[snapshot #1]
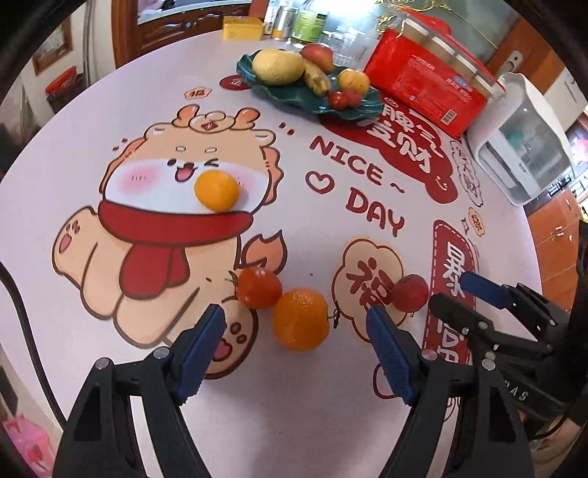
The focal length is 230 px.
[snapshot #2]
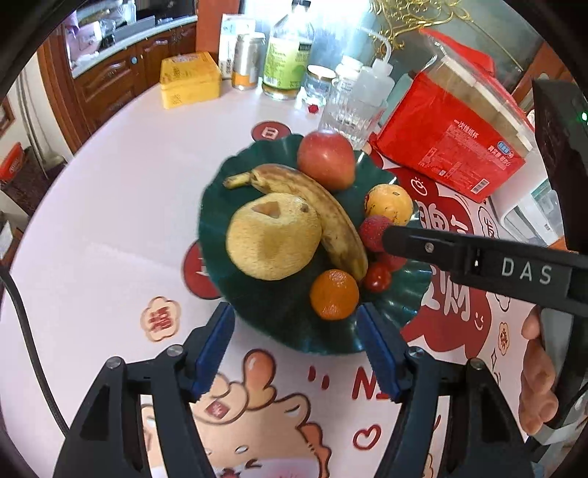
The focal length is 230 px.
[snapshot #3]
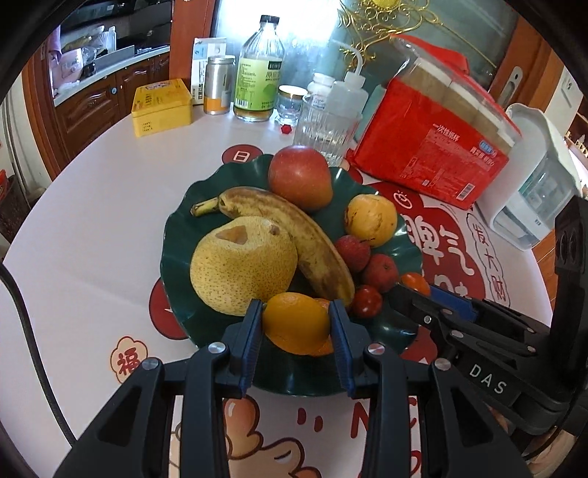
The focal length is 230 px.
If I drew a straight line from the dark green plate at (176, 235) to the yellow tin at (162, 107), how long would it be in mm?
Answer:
around 252 mm
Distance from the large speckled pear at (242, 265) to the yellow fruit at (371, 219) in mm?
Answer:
around 121 mm
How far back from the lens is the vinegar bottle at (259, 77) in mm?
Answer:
around 273 mm
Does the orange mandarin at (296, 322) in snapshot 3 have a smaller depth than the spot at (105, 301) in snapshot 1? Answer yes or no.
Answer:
yes
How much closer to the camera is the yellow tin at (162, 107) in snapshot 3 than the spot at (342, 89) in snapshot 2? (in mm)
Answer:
61 mm
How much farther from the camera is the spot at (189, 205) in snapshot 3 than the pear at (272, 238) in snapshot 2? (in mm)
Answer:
40 mm
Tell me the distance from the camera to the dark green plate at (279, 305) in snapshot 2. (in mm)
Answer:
around 179 mm
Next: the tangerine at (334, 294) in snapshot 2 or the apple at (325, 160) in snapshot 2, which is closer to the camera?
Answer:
the tangerine
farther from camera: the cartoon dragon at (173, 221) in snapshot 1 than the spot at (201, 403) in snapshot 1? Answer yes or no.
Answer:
yes
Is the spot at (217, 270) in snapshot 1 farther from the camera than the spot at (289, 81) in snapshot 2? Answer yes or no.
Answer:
no
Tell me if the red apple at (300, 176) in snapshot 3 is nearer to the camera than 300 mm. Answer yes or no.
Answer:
yes
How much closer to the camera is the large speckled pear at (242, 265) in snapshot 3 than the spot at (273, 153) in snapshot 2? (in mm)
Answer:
115 mm
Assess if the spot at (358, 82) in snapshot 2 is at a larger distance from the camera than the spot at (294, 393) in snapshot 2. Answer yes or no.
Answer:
yes
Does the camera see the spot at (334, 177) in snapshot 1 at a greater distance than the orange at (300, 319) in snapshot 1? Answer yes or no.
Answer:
yes
